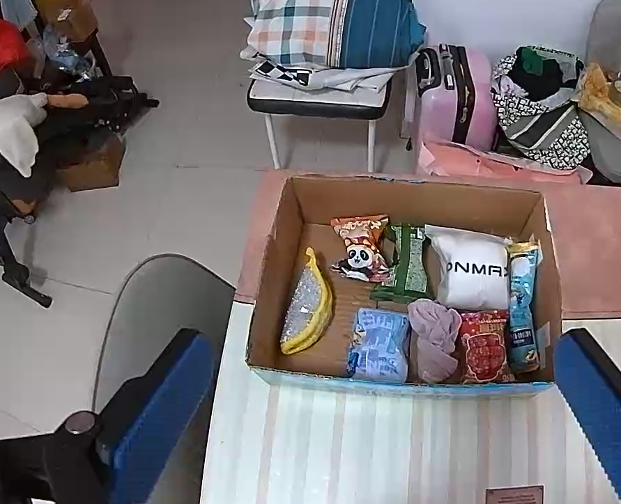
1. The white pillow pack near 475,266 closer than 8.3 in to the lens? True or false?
False.
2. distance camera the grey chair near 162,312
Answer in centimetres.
53.2 cm.
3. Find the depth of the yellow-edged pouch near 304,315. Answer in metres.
0.535 m.
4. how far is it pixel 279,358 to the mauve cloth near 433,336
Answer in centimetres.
19.8 cm.
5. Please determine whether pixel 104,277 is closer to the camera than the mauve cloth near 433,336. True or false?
False.
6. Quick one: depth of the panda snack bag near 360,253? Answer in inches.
22.0 in.
